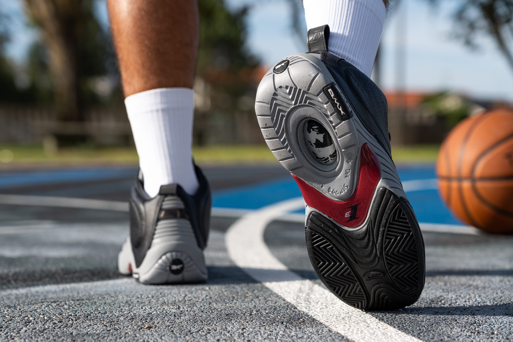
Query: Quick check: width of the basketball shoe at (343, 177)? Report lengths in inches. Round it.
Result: ~4 in
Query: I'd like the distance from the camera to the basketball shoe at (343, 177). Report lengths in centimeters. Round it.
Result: ~72 cm
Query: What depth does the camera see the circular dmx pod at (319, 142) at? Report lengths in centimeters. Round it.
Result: ~73 cm
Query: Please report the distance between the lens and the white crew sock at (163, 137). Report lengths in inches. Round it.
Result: ~36 in
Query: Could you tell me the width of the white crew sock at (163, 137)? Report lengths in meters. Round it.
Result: ~0.07 m
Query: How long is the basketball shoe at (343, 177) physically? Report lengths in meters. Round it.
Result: ~0.29 m
